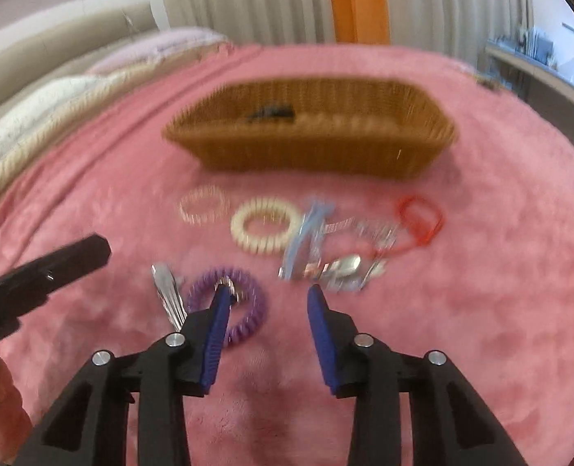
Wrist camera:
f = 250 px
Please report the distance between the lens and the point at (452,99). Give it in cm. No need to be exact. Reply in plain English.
From the lens, the point at (452,99) is about 39 centimeters away.
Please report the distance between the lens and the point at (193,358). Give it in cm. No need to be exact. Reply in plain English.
From the lens, the point at (193,358) is about 7 centimeters away.
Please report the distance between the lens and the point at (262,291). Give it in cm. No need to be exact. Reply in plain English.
From the lens, the point at (262,291) is about 16 centimeters away.
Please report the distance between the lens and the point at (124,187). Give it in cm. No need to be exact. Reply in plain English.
From the lens, the point at (124,187) is about 28 centimeters away.
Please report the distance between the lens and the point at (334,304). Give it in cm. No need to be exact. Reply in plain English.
From the lens, the point at (334,304) is about 15 centimeters away.
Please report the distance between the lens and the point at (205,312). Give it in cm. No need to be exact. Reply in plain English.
From the lens, the point at (205,312) is about 9 centimeters away.
